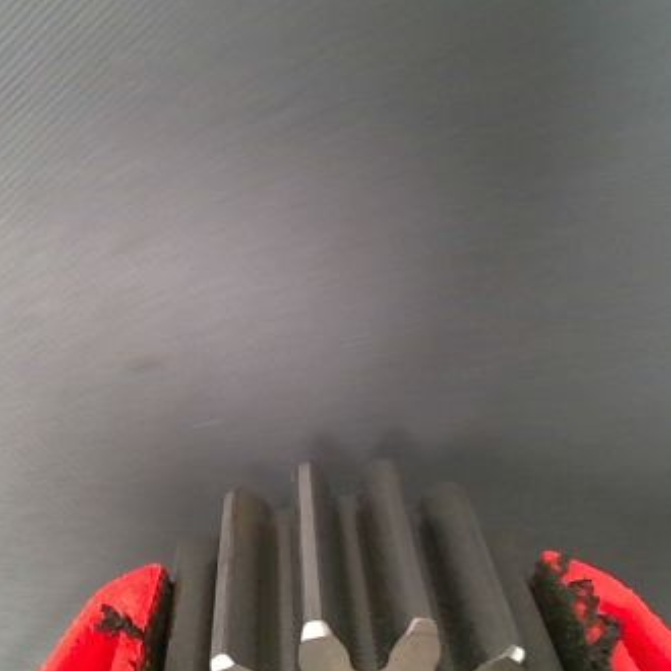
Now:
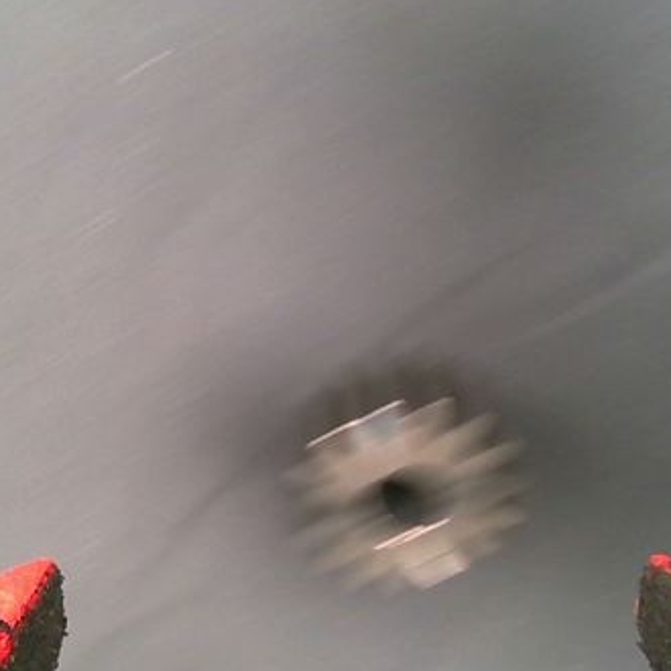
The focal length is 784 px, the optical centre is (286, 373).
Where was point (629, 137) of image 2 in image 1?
[181, 447]
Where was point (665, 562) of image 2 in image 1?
on the gripper
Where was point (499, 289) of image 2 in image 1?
hidden
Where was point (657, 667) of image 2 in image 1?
on the gripper
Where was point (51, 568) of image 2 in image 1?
on the gripper
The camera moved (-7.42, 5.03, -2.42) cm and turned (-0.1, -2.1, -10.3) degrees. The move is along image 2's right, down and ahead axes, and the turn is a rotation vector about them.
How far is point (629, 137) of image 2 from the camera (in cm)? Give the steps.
Same point in image 1: (181, 447)
Lens distortion: small
Corrected for the turn = (181, 447) rotated by (0.1, 2.1, 10.3) degrees = (199, 428)
Disparity in x = 199 - 629 = -430 px
Pixels from centre = 199 - 286 = -87 px
Depth = (focal length × move right - pixels from centre × move ahead) / disparity = (784 × (-7.42) - (-87) × (-2.42)) / (-430) = (-5817.28 - 210.54) / (-430) = -6027.82 / (-430) = 14.0 cm
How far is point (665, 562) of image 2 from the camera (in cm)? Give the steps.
Same point in image 1: it moves with the camera, so can't triangulate
Depth ≈ 9.4 cm
